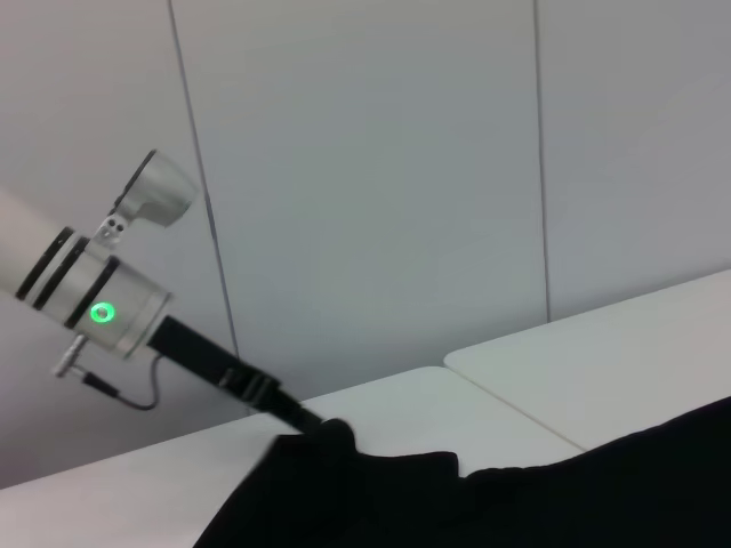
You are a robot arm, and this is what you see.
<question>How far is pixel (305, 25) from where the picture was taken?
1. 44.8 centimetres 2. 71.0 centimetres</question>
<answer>2</answer>
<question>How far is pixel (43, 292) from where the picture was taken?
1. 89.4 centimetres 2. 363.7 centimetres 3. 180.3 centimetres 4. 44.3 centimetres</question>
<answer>4</answer>
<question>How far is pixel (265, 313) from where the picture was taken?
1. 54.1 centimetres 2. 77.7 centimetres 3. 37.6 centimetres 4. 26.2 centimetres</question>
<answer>2</answer>
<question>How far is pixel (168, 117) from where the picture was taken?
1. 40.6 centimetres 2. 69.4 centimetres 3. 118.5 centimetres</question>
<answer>2</answer>
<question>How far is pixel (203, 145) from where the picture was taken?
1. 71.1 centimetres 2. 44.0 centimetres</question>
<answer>1</answer>
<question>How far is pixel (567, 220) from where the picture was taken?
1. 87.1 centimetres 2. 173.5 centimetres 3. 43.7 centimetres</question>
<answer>1</answer>
